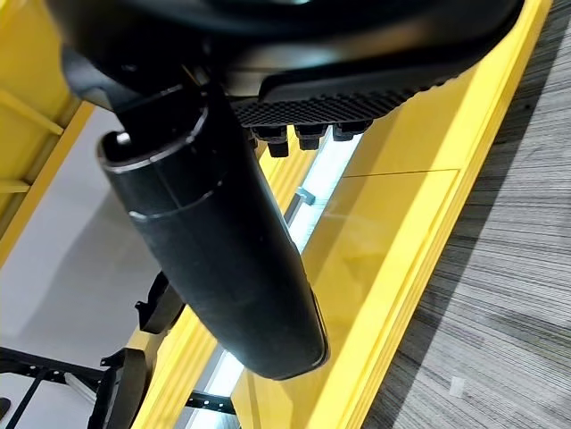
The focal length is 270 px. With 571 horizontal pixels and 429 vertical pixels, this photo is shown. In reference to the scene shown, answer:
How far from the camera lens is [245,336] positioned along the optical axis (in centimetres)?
8.6

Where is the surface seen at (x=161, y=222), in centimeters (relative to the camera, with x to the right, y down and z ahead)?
(-2.9, 0.0, 6.5)

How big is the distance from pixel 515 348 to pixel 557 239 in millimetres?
254

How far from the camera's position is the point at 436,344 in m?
0.68

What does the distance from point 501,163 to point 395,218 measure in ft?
1.25

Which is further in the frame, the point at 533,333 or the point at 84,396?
the point at 84,396

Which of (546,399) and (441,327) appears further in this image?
(441,327)

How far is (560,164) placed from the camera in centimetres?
63.8

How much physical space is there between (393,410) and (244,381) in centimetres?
45.5

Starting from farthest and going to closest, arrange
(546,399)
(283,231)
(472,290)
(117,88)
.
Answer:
(472,290)
(546,399)
(283,231)
(117,88)

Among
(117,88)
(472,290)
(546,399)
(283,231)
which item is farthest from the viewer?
(472,290)

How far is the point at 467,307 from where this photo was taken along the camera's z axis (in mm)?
660

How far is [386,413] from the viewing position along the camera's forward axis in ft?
2.27

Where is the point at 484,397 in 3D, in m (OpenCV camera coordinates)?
(0.417, 0.368, 0.553)

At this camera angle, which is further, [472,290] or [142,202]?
[472,290]

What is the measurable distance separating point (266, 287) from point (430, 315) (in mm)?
789

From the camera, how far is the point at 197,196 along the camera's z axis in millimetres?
63

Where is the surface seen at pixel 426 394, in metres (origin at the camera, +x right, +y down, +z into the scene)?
(0.340, 0.416, 0.639)

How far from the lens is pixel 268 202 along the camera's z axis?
0.07 meters

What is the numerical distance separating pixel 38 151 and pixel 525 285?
109.4cm

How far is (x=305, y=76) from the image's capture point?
0.06m

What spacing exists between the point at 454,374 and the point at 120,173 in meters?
0.79

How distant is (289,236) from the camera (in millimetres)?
83
